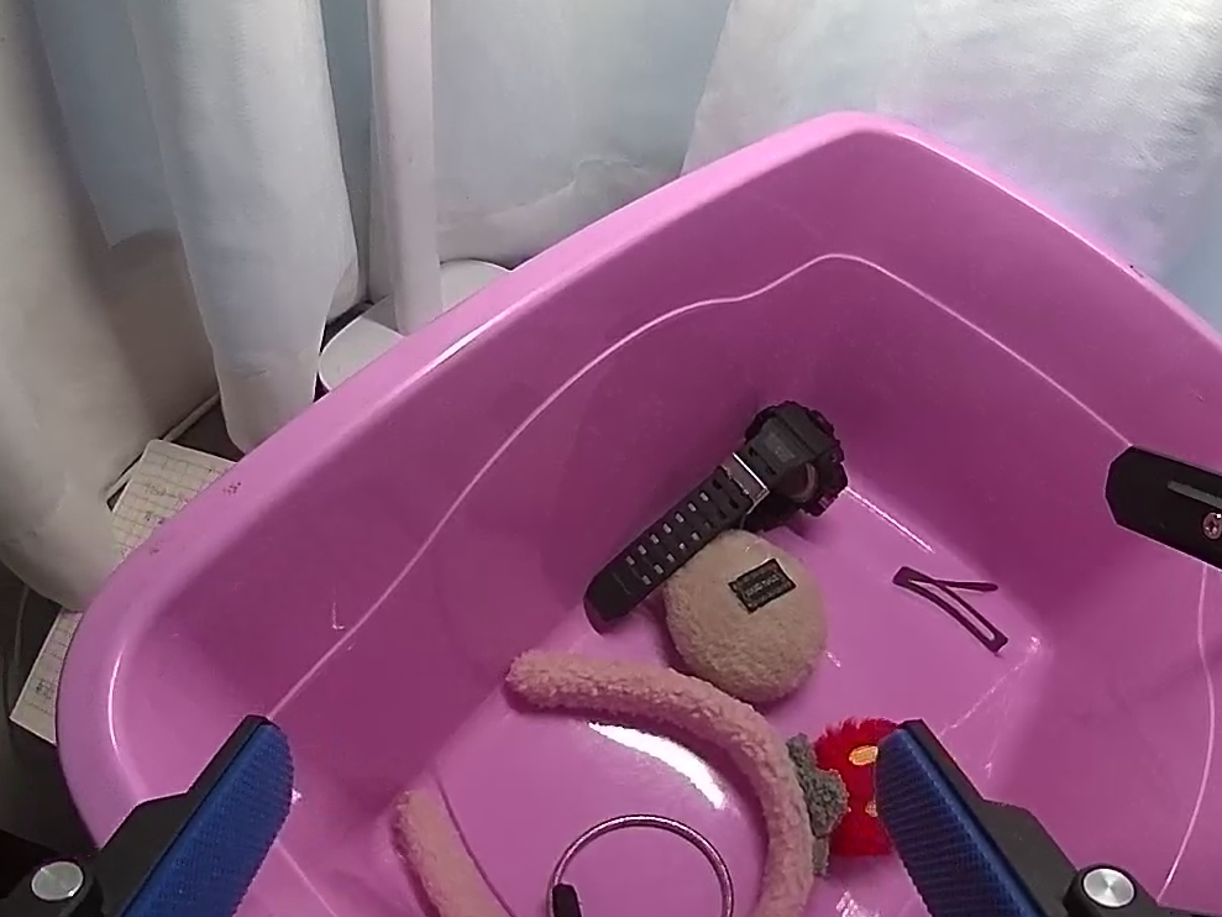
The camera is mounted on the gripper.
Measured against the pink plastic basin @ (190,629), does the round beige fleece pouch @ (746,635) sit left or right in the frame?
Right.

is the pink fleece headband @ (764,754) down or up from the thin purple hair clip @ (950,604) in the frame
Down.

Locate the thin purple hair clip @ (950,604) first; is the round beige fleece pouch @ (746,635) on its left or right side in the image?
Left.

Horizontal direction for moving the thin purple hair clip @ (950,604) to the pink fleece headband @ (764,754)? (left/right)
Left.

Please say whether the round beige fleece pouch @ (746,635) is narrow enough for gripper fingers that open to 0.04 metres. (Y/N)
N.

